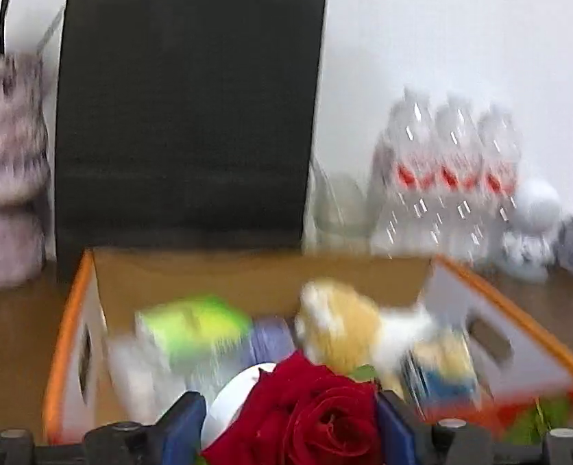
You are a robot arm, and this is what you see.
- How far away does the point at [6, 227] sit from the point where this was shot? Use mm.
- Somewhere near 486 mm.
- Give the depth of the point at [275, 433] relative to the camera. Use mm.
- That's 133 mm.
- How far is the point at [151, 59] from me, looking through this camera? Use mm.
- It's roughly 460 mm from the lens.
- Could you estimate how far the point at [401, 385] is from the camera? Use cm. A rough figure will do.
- Maybe 36 cm.
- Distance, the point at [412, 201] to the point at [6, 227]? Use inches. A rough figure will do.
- Roughly 19 in in a straight line.
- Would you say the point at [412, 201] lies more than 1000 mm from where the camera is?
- No.
